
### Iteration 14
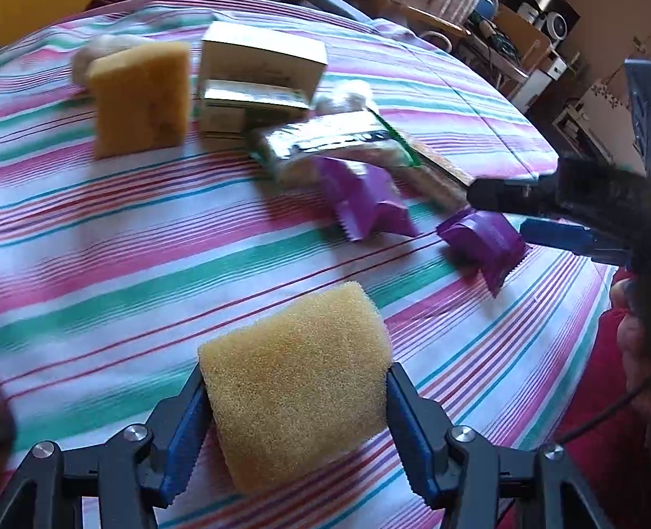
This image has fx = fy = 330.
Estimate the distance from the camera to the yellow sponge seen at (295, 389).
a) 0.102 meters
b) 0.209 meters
a
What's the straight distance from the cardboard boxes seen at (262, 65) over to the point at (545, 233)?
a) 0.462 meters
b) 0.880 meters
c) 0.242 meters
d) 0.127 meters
c
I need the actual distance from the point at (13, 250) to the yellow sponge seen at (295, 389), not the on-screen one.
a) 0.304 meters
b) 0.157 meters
b

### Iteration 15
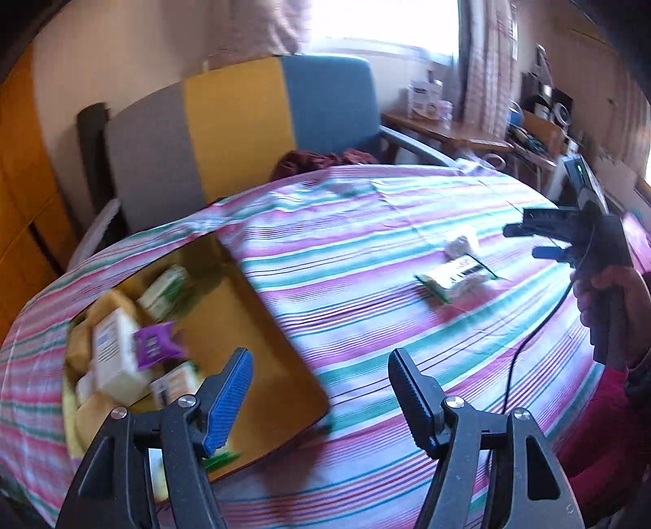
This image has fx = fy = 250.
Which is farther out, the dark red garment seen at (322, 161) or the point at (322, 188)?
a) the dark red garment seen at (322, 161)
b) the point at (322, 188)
a
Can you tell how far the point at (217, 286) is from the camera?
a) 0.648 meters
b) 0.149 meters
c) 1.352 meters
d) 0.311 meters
d
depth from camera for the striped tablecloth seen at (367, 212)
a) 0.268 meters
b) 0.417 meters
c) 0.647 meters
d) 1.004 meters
b
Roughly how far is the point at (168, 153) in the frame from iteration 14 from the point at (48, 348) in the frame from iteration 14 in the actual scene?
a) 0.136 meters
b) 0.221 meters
a
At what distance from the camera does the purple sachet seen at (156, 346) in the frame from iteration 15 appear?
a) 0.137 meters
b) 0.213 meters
b
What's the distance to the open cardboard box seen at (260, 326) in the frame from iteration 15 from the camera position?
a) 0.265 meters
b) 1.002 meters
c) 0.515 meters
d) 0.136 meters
a
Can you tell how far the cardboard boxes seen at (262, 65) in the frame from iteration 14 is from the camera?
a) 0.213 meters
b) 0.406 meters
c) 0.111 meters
a
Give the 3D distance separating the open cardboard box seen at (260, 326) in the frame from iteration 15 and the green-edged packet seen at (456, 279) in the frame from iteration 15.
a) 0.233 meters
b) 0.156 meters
a
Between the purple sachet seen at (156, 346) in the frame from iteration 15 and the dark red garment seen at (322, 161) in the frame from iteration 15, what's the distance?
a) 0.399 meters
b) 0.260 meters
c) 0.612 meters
c
